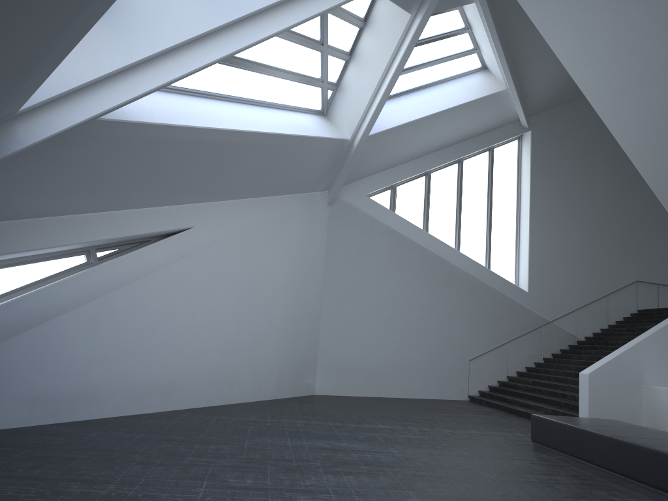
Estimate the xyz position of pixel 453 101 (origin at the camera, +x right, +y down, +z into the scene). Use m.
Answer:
(3.63, -4.52, 17.55)

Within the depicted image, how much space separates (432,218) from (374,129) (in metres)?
4.53

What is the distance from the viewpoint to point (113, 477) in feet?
19.3

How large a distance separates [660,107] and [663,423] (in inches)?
255

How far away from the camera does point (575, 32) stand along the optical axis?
11594 millimetres

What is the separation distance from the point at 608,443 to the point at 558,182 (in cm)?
1513

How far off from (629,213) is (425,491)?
1956cm

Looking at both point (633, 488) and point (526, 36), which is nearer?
point (633, 488)

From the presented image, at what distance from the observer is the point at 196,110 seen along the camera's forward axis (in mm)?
10682

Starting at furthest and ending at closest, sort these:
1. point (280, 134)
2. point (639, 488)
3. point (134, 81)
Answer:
point (280, 134) > point (134, 81) > point (639, 488)

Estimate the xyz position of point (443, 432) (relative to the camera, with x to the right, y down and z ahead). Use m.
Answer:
(2.06, 3.42, 10.90)

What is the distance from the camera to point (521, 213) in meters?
20.8

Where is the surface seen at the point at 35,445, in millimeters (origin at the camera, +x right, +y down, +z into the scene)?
(-3668, 2401, 7109)

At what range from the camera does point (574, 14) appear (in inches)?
440

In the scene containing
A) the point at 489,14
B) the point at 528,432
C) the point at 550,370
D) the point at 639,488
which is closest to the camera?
the point at 639,488

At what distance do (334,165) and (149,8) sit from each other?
8.78 meters

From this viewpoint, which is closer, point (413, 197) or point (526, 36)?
point (526, 36)

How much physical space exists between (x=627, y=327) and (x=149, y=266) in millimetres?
16695

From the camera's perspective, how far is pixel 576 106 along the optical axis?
71.8ft

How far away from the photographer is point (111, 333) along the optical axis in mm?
9769

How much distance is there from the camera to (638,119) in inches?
484

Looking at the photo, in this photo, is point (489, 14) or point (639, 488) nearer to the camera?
point (639, 488)

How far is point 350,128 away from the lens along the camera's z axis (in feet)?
50.9
